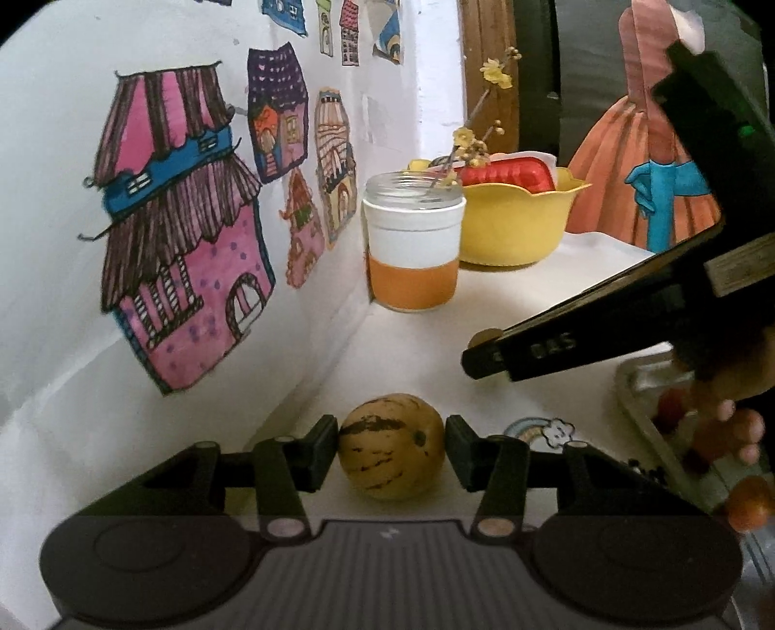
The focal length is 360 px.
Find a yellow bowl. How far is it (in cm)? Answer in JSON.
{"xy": [512, 226], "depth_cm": 31.5}
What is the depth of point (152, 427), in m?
0.10
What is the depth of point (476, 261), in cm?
36.1
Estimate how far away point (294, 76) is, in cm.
13.9
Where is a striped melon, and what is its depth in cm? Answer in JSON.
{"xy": [391, 440], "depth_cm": 13.9}
